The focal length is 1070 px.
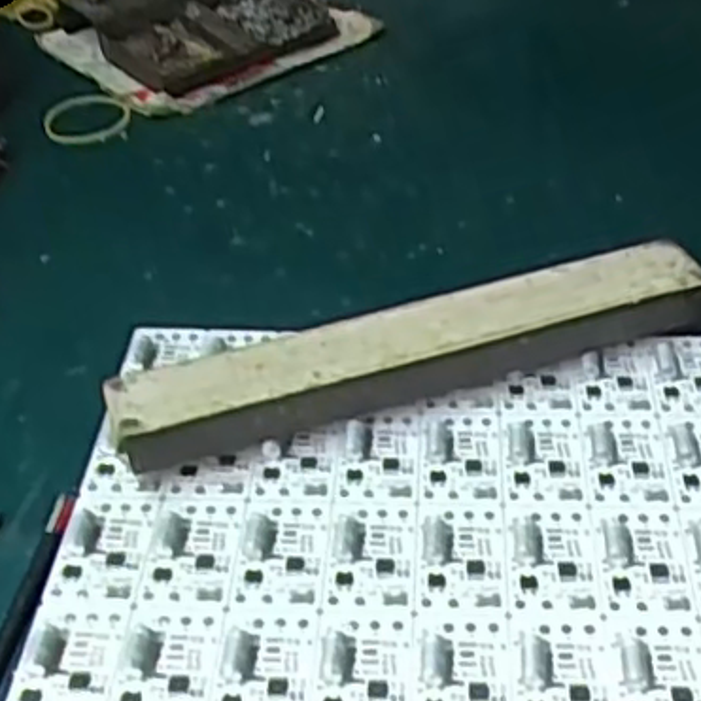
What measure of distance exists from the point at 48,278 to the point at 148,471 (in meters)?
0.147

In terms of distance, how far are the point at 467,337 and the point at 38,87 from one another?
326 millimetres

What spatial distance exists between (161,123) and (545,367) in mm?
268

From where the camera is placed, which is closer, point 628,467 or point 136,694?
point 136,694

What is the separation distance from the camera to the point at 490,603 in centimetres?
29.0

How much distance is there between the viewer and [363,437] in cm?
33.6

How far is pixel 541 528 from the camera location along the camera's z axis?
1.016 feet

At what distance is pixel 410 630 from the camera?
0.285 metres

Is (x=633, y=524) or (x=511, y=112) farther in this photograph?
(x=511, y=112)

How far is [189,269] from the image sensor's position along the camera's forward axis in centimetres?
44.5

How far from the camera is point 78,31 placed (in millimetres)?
598

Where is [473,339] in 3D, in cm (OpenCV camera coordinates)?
(3.9, -0.4, 34.1)

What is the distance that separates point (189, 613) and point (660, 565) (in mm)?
132

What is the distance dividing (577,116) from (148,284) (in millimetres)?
344

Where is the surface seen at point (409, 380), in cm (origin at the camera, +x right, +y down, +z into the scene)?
(1.9, 1.0, 34.2)

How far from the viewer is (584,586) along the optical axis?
29.2 centimetres

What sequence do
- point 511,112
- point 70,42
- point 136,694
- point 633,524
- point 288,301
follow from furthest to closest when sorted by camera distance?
point 511,112, point 70,42, point 288,301, point 633,524, point 136,694

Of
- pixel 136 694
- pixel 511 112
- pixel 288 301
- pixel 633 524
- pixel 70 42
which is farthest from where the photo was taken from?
pixel 511 112

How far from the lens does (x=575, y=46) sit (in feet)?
2.114

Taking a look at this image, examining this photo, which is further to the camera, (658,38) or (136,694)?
(658,38)

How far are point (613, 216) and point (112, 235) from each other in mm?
420

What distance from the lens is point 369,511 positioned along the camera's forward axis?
319mm

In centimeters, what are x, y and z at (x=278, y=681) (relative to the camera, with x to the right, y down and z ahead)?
(-1.9, 8.5, 27.4)
